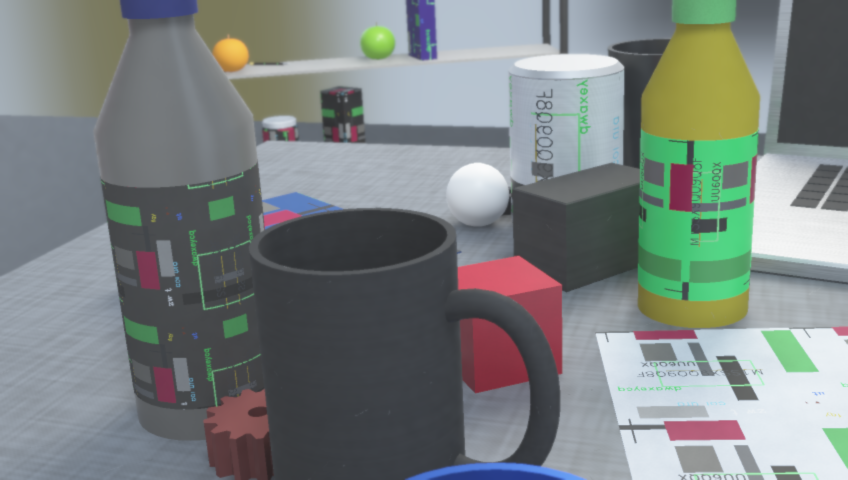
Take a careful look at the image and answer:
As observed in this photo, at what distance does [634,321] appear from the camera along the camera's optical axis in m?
0.53

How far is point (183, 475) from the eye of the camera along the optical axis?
0.41 metres

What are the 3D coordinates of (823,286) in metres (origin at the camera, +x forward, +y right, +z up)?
(0.564, 0.222, -0.026)

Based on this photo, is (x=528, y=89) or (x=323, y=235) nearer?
(x=323, y=235)

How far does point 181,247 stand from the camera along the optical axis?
408mm

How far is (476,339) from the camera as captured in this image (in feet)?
1.50

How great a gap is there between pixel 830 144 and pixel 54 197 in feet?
13.26

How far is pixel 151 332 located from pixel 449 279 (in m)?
0.15

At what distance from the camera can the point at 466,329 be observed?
461 millimetres

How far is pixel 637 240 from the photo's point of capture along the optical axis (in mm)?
599

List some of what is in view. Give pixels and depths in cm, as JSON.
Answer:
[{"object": "block", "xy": [579, 224], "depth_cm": 56.7}]

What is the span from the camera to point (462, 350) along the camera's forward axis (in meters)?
0.47

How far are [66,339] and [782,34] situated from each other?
22.34 inches

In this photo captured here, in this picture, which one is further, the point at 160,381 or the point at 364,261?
the point at 160,381

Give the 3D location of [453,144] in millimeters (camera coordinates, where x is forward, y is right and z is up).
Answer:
(4904, 142, 461)

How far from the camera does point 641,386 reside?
462 mm

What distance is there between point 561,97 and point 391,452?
34.9 centimetres

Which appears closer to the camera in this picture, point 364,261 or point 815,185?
point 364,261
